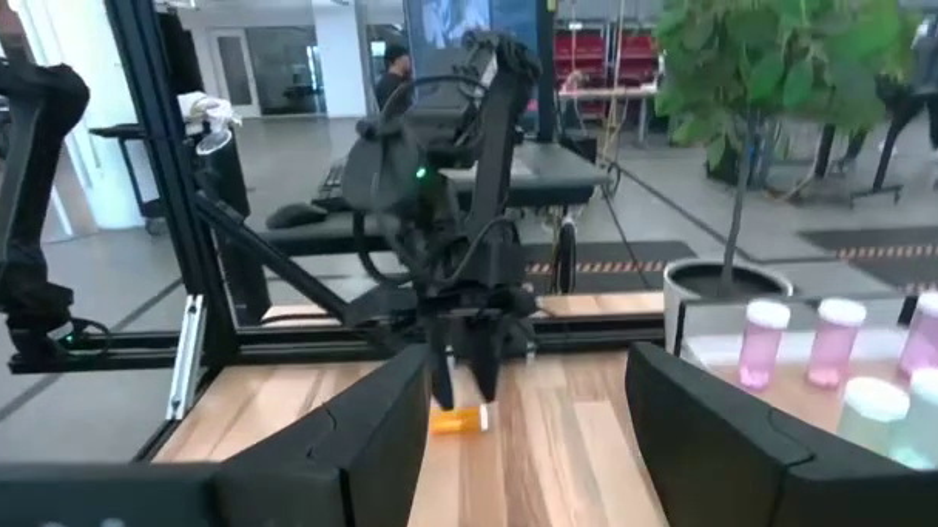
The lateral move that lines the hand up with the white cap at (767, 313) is 18.4 cm to the right.
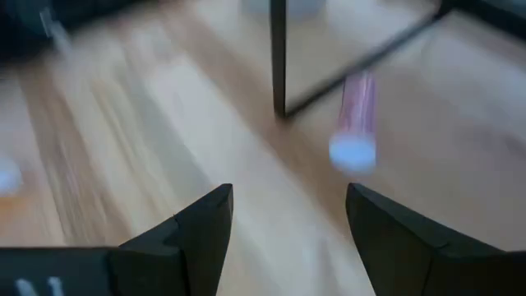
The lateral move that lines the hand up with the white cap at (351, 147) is 4.5 cm to the right.
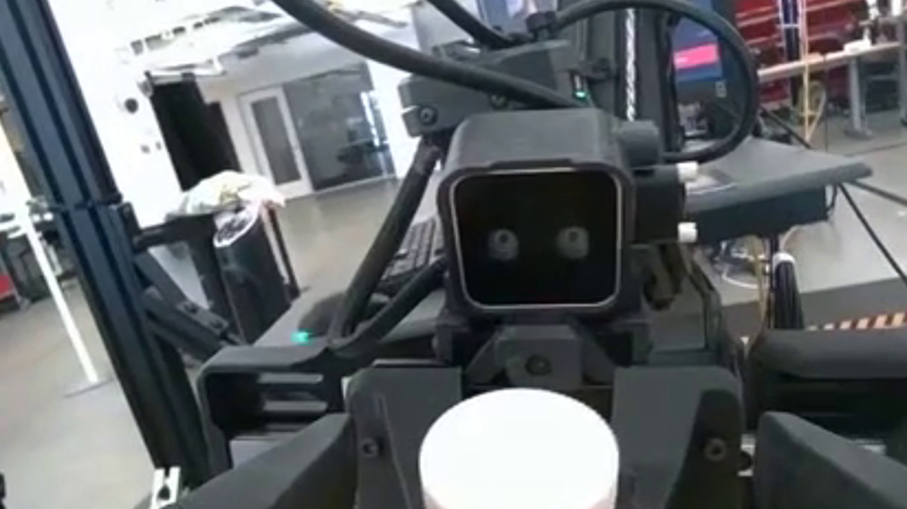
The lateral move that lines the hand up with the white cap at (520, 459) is 0.6 cm to the left.
